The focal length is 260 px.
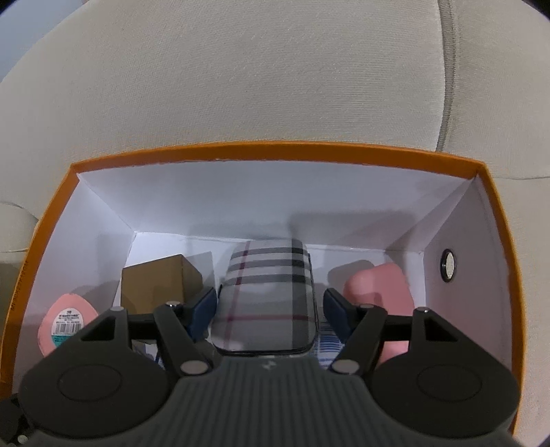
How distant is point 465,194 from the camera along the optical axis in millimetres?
98

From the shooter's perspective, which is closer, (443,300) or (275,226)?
(443,300)

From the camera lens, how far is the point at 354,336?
0.237 ft

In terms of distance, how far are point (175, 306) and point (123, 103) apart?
0.223m

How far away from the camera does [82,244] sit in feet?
0.604

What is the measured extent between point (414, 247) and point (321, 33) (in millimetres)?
182

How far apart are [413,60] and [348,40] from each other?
0.062m

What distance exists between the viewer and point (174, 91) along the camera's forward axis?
7.83 inches

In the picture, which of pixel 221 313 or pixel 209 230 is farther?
pixel 209 230

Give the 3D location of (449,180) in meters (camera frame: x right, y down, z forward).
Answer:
(0.080, -0.024, 0.095)

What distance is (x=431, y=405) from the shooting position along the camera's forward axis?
0.038 m

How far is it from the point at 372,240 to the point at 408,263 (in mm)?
36

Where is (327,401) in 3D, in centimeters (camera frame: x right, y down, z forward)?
(1.1, 3.5, 4.4)

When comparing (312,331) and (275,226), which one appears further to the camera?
(275,226)

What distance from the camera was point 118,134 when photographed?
0.743 ft

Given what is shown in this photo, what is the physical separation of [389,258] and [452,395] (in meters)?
0.140

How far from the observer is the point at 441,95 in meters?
0.181

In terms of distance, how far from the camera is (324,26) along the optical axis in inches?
6.16

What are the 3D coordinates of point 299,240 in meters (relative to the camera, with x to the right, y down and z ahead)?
(0.018, 0.005, 0.180)

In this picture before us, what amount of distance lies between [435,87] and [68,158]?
0.423 meters

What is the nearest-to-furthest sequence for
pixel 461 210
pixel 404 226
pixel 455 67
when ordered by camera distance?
pixel 461 210
pixel 404 226
pixel 455 67

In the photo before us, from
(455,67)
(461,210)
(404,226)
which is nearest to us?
(461,210)

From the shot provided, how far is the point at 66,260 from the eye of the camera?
0.169m
